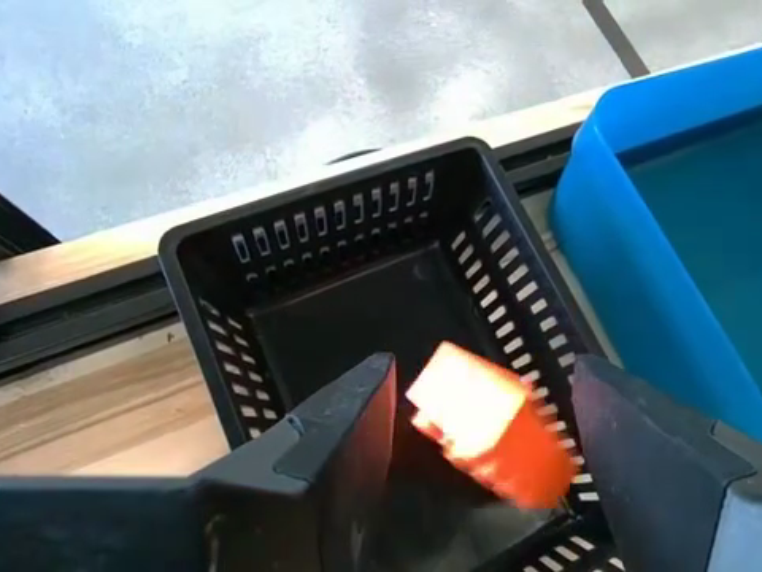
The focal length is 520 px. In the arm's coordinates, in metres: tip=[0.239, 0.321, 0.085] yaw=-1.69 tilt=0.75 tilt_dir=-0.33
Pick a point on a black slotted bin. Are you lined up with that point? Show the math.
Black slotted bin: at (332, 253)
Spot straight below the gripper: (426, 432)
Gap right in the image ≈ -0.040 m
Gap up in the image ≈ 0.064 m
Image right, in the arm's axes = (cos(yaw), sin(yaw)) = (cos(-1.69), sin(-1.69)) = (-0.119, -0.993)
Image up, in the arm's axes = (-sin(yaw), cos(yaw)) = (0.993, -0.119)
Move = gap right × image right + gap up × image up = -0.040 × (-0.119, -0.993) + 0.064 × (0.993, -0.119) = (0.068, 0.032) m
New position = tip + move = (0.239, 0.321) + (0.068, 0.032) = (0.307, 0.353) m
Length of the move = √(0.068² + 0.032²) = 0.075 m
Lined up (within 0.02 m)? 0.075 ≥ 0.02, so no
